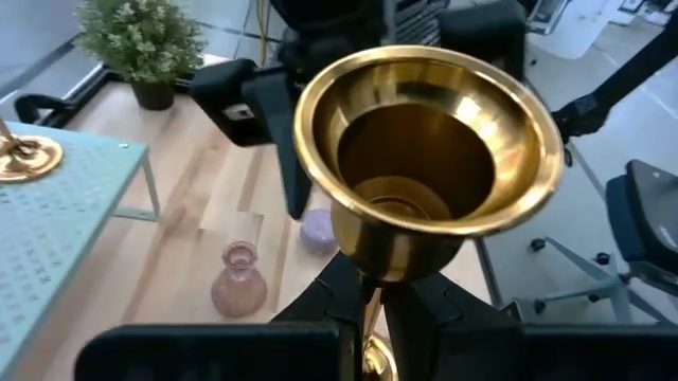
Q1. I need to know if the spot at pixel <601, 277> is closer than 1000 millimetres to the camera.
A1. no

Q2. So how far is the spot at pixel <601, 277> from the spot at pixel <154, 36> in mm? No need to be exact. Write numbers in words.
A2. two thousand one hundred twenty-two millimetres

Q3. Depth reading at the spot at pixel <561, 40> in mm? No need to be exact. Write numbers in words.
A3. three thousand six hundred one millimetres

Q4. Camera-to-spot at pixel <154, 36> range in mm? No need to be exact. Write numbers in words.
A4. five hundred twenty-eight millimetres

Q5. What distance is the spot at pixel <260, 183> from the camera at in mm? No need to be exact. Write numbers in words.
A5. five hundred eighty-nine millimetres

